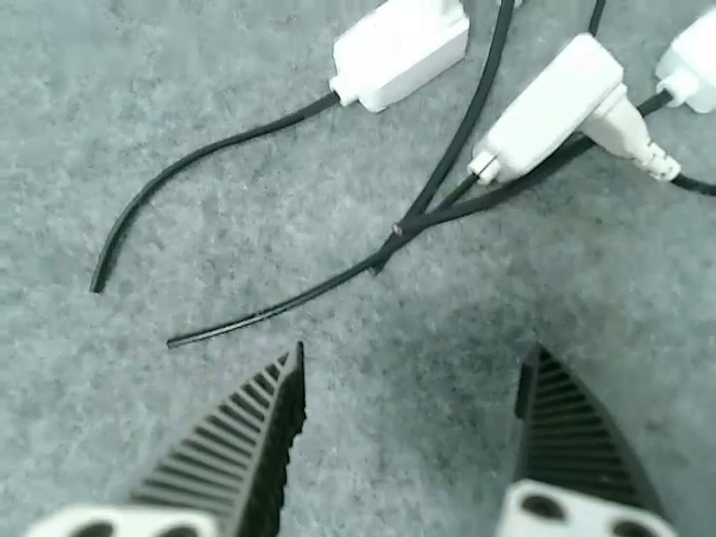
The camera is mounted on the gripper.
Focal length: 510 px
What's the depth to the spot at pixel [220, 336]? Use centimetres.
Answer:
16 centimetres
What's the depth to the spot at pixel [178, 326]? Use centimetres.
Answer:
16 centimetres
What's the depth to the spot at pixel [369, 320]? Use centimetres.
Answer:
16 centimetres
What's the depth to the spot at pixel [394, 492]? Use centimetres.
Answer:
14 centimetres
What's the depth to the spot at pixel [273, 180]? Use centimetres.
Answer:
17 centimetres
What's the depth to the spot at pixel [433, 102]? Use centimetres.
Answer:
17 centimetres
